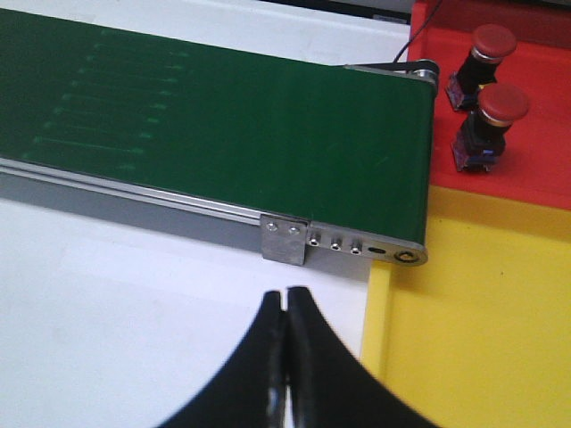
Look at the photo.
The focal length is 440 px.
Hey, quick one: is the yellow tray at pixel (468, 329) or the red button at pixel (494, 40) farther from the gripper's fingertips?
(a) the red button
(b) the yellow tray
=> (a) the red button
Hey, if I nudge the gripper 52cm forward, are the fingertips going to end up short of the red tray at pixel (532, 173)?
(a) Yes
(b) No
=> (b) No
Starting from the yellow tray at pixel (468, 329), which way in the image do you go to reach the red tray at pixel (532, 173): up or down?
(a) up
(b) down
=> (a) up
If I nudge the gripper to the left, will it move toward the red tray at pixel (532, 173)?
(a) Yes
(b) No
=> (b) No
